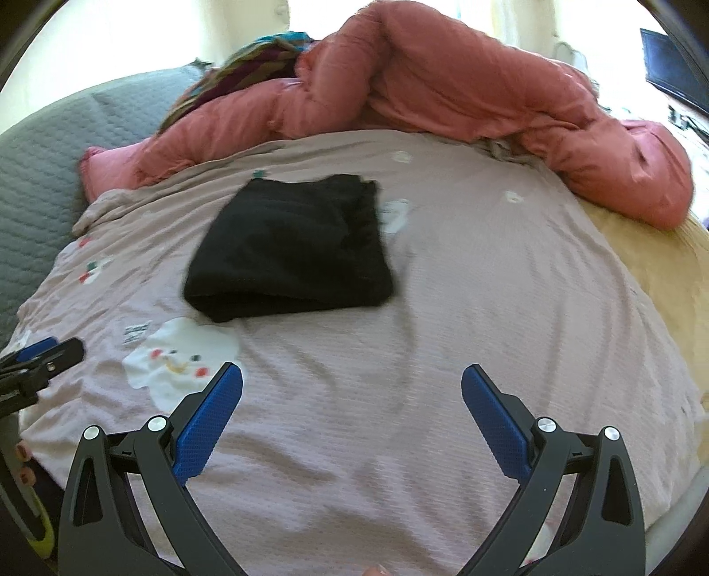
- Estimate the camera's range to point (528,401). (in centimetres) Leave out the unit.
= 14
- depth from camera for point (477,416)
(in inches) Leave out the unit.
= 4
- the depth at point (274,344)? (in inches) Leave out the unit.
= 8
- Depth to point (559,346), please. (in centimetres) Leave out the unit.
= 17
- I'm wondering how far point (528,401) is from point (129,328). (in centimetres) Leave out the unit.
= 39
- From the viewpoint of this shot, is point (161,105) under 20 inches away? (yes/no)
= no
